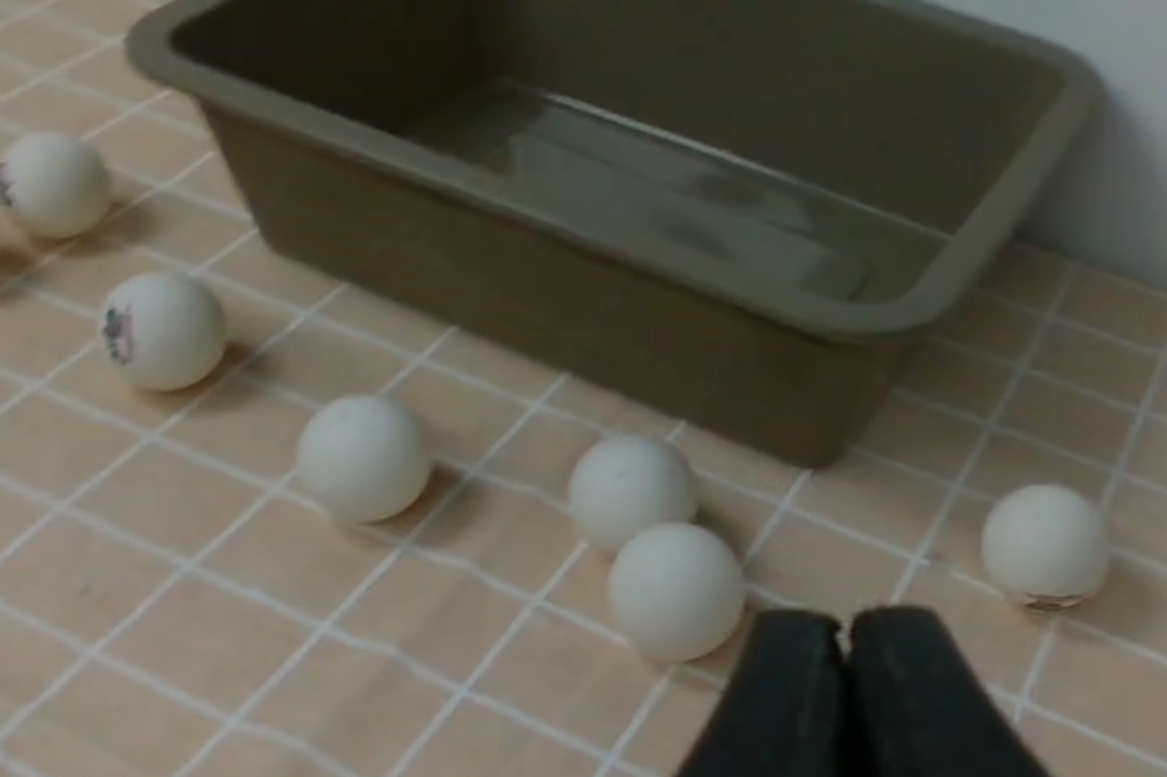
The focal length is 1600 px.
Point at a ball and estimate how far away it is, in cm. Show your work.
Position in the image: (158, 315)
Edges: (162, 271), (162, 390)
Span in the image = 390 − 271 = 119 px
True span ≈ 3.9 cm
Distance from the camera = focal length × true span ÷ span in the image = 1600 × 3.9 ÷ 119 = 52.4 cm
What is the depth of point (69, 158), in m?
0.586
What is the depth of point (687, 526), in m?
0.472
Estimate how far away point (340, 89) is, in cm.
64.9
